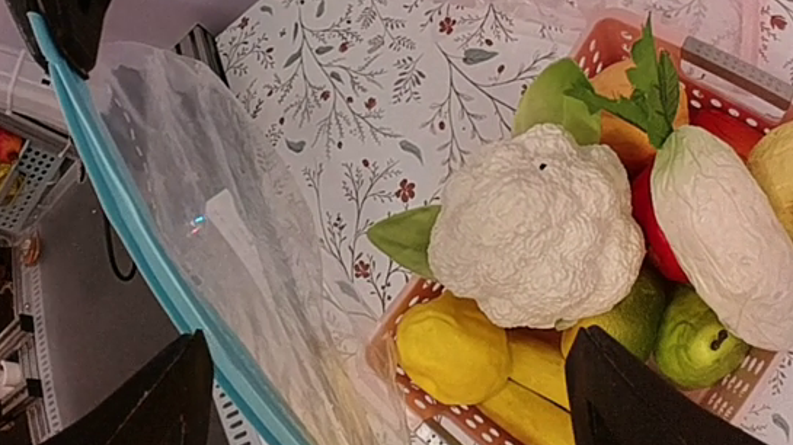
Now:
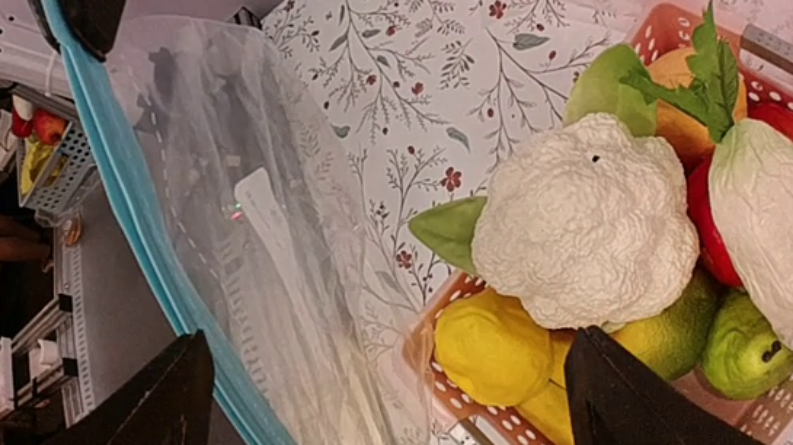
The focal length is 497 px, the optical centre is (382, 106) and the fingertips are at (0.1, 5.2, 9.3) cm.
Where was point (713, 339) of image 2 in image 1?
[664, 332]
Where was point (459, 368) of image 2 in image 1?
[421, 370]
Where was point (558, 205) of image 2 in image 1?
[508, 211]
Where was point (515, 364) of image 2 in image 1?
[475, 363]
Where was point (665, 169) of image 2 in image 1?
[609, 174]
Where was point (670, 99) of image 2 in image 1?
[612, 109]
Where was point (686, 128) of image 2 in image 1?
[628, 136]
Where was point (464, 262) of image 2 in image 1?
[421, 268]
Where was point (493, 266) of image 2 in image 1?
[449, 270]
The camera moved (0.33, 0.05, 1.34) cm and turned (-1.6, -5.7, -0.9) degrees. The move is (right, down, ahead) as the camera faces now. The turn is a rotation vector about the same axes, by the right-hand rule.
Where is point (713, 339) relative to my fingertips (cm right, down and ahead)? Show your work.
In image 1: (664, 332)
Lens distortion: too large to triangulate
Depth ≈ 20.8 cm
Right of the camera ≈ 18.0 cm
Down from the camera ≈ 12.7 cm
From the fingertips = (right, down, depth) - fingertips = (18.0, 12.7, 20.8) - (0.1, 5.2, 9.3) = (17.9, 7.5, 11.5) cm
Between the fingers? no
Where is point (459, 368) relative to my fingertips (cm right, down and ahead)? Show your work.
In image 1: (421, 370)
Lens distortion: too large to triangulate
Depth ≈ 24.9 cm
Right of the camera ≈ 4.3 cm
Down from the camera ≈ 14.6 cm
From the fingertips = (right, down, depth) - fingertips = (4.3, 14.6, 24.9) - (0.1, 5.2, 9.3) = (4.2, 9.4, 15.6) cm
Between the fingers? no
